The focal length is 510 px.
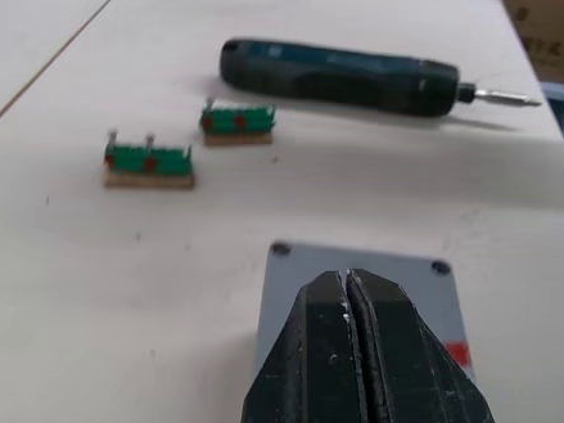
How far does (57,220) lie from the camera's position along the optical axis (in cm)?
26.2

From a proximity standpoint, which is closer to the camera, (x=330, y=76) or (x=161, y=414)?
(x=161, y=414)

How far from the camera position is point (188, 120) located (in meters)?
0.34

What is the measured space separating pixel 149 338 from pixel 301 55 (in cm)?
23.3

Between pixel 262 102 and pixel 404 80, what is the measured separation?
0.335 ft

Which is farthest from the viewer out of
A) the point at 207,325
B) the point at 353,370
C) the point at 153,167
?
the point at 153,167

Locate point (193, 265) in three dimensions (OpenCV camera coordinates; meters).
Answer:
(-0.044, 0.027, 0.250)

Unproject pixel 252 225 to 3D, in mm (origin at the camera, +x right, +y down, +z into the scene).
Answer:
(-16, 8, 275)

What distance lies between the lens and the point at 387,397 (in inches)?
2.37

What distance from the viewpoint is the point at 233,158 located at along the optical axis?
12.49 inches

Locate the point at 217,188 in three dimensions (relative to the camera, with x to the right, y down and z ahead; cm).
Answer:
(-3.7, -1.3, 29.4)

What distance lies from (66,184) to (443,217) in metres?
0.22

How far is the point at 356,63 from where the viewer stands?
14.33 inches

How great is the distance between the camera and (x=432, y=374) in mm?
63

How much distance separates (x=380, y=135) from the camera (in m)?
0.36

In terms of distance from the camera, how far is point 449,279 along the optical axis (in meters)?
0.19

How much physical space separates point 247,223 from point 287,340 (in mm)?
205

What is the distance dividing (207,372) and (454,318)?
10.2cm

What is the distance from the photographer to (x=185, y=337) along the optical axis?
21.8cm

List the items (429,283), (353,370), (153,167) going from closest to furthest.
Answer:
(353,370)
(429,283)
(153,167)

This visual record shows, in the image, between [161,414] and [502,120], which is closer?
[161,414]

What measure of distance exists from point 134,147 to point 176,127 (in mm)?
51

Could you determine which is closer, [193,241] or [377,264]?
[377,264]
